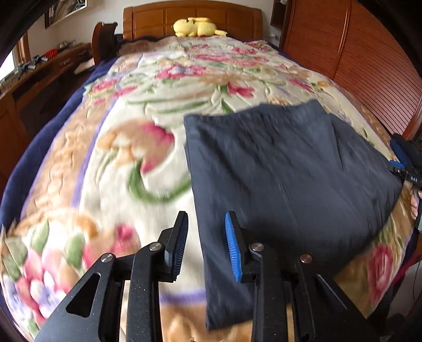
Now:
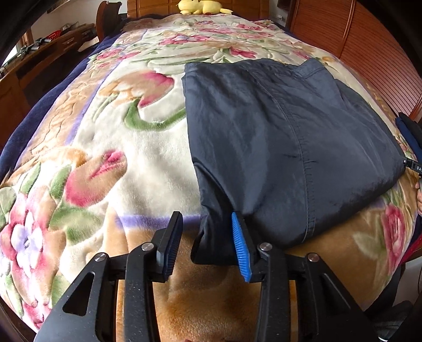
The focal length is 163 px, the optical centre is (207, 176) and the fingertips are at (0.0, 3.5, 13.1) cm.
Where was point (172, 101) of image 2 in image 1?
[174, 168]
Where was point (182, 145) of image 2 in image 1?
[190, 225]
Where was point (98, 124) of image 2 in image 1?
[102, 190]
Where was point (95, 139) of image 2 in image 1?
[102, 208]
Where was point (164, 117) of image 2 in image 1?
[169, 189]
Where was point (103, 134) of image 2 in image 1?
[110, 203]
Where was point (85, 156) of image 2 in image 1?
[96, 227]
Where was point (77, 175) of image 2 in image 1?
[94, 251]
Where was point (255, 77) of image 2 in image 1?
[256, 141]
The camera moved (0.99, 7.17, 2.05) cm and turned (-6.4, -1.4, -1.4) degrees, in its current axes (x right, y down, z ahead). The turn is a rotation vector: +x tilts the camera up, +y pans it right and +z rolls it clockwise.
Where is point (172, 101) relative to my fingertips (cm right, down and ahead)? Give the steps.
In image 1: (174, 168)
Lens distortion: too large to triangulate
Depth: about 22.2 cm
Right of the camera: about -5.2 cm
Down from the camera: about -11.4 cm
Offset = (right, down, depth) - fingertips = (-5.2, -11.4, 22.2) - (0.0, 3.5, 13.1) = (-5.2, -14.9, 9.1) cm
Would closing now pinch that exact spot? no
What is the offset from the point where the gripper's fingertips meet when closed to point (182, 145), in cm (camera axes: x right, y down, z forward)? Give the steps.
In image 1: (190, 225)
Lens distortion: small
Corrected for the turn = (190, 225) rotated by (6.4, 1.4, 1.4) degrees = (193, 205)
Disparity in y = 205 - 145 = 60 px
Pixels from centre = 205 - 176 = 29 px
Depth = (focal length * move down - pixels from centre * move ahead) / disparity = (163 * 7.17 - 29 * 2.05) / 60 = (1168.71 - 59.45) / 60 = 1109.26 / 60 = 18.5 cm
Right of the camera = (x - centre x) * depth / focal length = (182 - 207) * 18.5 / 163 = -2.8 cm
Down from the camera = (y - centre y) * depth / focal length = (145 - 176) * 18.5 / 163 = -3.5 cm
Offset = (right, down, depth) - fingertips = (-2.8, -3.5, 18.5) - (0.0, 3.5, 13.1) = (-2.8, -7.0, 5.4) cm
Would closing now pinch that exact spot? no
